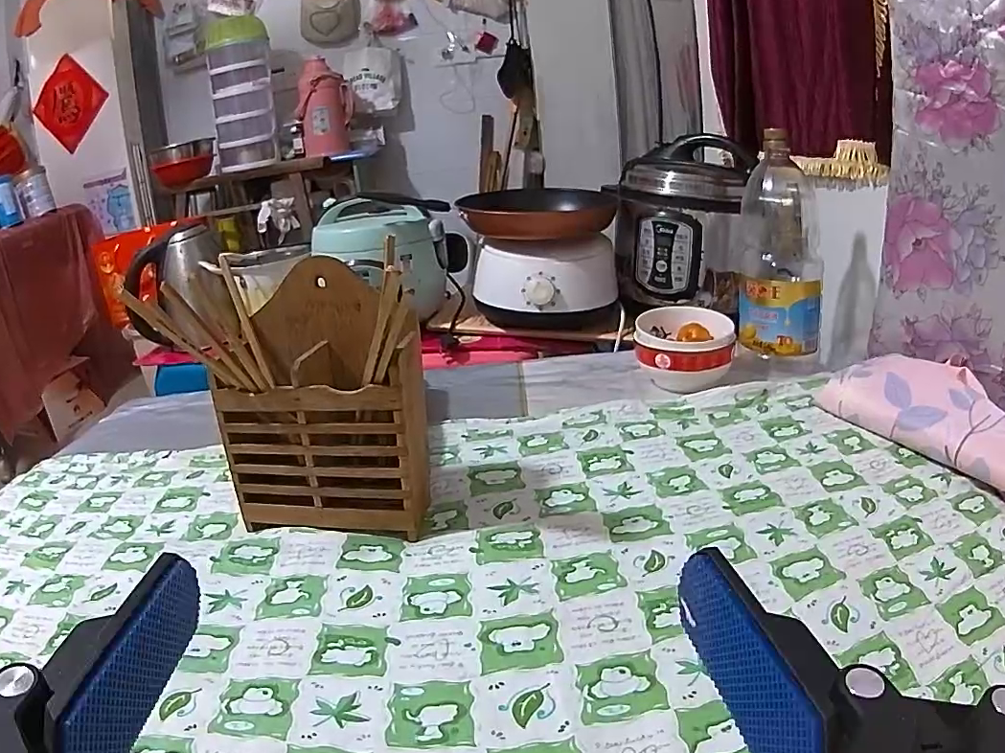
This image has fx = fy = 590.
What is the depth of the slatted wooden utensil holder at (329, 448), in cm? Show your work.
True span ≈ 19.9 cm
Opposite edges: (320, 258), (320, 527)
Span in pixels = 527 - 258 = 269 px
Distance from the camera = focal length · true span / span in pixels = 590 · 19.9 / 269 = 43.6 cm
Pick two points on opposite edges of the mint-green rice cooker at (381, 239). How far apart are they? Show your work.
True span ≈ 21.9 cm
Opposite edges: (330, 208), (445, 279)
Span in pixels = √((445 - 330)² + (279 - 208)²) = 135 px
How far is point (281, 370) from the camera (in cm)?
44.9
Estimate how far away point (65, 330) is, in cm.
172.1
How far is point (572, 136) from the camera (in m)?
2.016
